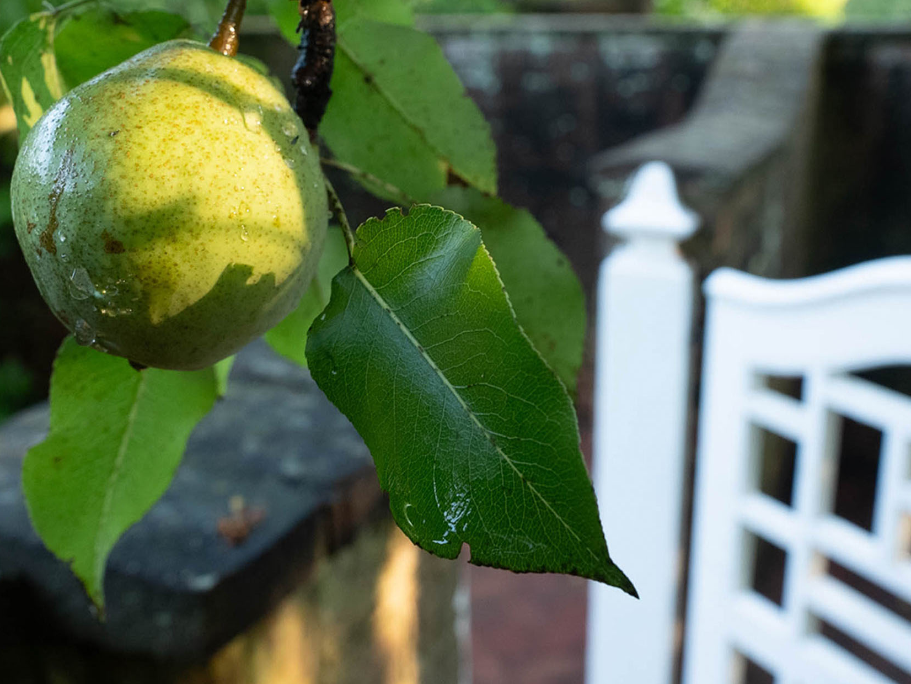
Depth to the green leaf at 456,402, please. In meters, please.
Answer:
The distance between the lens and the green leaf at 456,402 is 0.261m.
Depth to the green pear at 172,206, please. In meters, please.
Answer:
The distance between the lens and the green pear at 172,206 is 0.260m.
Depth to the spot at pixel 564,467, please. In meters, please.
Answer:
The distance between the lens and the spot at pixel 564,467 is 0.252m.
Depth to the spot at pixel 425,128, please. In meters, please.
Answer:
The distance between the lens and the spot at pixel 425,128 is 0.344m.
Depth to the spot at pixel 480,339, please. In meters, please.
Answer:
The distance between the lens and the spot at pixel 480,339 is 0.257m.
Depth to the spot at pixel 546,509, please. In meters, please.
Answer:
The distance between the lens and the spot at pixel 546,509 is 0.252m.
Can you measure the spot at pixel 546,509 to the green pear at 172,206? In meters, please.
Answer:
A straight line from the spot at pixel 546,509 to the green pear at 172,206 would be 0.094m long.
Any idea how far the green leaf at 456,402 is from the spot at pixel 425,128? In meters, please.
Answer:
The green leaf at 456,402 and the spot at pixel 425,128 sit about 0.109m from each other.
